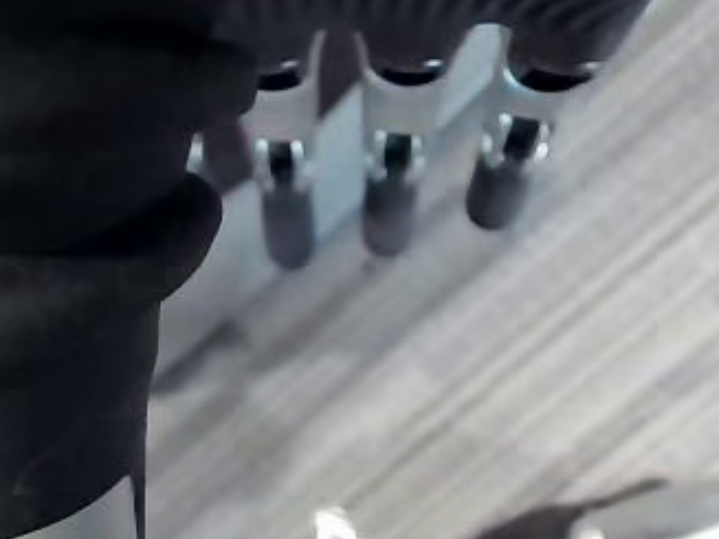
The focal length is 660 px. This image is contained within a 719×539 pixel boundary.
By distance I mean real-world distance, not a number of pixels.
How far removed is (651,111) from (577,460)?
30.6cm

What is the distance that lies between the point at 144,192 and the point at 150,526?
2.103 ft

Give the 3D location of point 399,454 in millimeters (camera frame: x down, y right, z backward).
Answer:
(164, 35, -574)

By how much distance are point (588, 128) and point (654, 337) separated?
191 mm

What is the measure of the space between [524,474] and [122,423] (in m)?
0.525

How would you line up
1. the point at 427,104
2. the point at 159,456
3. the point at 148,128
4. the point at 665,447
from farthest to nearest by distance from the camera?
1. the point at 159,456
2. the point at 665,447
3. the point at 427,104
4. the point at 148,128

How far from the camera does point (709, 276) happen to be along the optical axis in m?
0.545

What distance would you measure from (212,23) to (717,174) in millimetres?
589

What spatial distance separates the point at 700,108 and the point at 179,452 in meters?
0.561

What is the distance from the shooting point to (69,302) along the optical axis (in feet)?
0.195

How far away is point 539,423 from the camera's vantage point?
1.807ft

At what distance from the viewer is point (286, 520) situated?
0.587 meters

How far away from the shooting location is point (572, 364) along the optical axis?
1.822 ft

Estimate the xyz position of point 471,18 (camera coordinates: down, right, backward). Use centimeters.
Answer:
(-3.7, 1.7, -10.2)

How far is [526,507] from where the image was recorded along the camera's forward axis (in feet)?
1.767

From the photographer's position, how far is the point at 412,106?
0.474 ft

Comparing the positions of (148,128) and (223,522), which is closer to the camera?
(148,128)

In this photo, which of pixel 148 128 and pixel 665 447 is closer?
pixel 148 128

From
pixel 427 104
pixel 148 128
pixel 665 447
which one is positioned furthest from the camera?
pixel 665 447

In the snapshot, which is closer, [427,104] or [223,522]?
[427,104]

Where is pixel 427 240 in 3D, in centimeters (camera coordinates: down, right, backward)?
(-2.5, 6.2, -60.9)

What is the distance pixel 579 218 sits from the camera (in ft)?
1.904

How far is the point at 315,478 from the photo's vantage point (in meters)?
0.588
